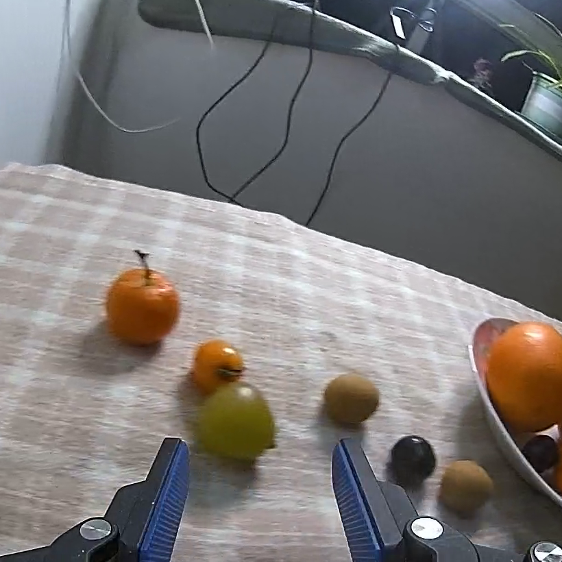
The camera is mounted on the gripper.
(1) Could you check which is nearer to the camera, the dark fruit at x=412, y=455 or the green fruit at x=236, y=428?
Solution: green fruit
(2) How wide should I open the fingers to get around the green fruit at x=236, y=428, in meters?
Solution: 0.031
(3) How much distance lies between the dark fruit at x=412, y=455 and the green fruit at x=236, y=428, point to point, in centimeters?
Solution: 8.8
